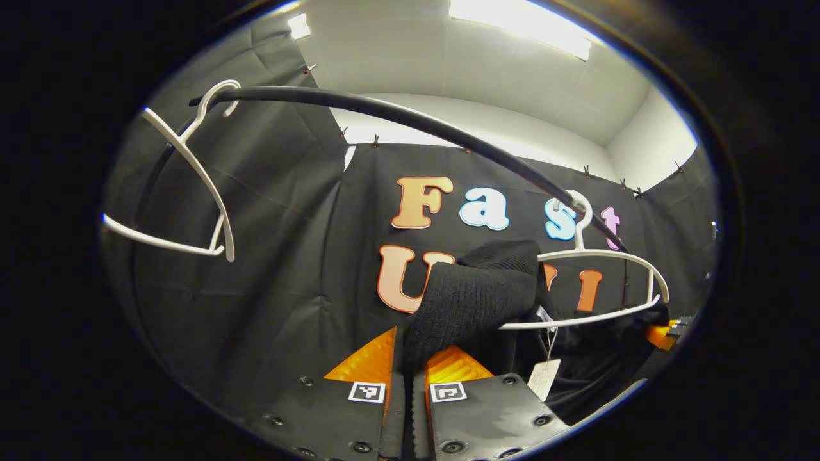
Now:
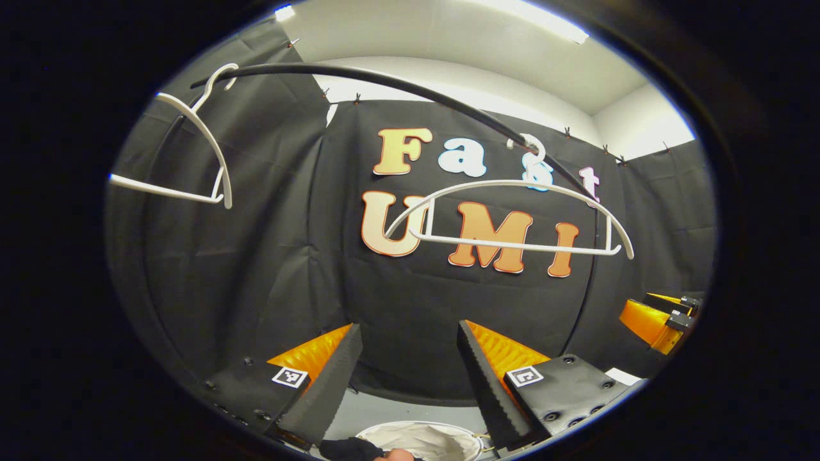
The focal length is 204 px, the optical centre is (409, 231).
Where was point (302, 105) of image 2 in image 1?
[320, 144]
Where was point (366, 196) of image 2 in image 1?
[384, 250]
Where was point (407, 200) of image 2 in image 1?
[427, 256]
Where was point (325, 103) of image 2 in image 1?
[343, 144]
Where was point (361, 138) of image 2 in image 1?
[379, 185]
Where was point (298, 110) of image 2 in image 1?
[315, 149]
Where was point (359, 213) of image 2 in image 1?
[375, 267]
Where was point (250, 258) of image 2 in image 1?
[258, 304]
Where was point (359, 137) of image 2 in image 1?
[377, 184]
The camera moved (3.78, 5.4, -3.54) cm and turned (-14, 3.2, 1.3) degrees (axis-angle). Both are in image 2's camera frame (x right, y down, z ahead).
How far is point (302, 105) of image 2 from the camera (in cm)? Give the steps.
In image 1: (320, 144)
Lens distortion: too large to triangulate
Estimated depth ≈ 74.3 cm
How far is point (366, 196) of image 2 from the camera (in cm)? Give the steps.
In image 1: (384, 250)
Lens distortion: small
With the camera's turn undone = (384, 250) rotated by (14, -3.2, -1.3) degrees = (372, 201)
Shift in x = 372 - 366 = 6 px, too small to triangulate
Estimated depth ≈ 89.0 cm
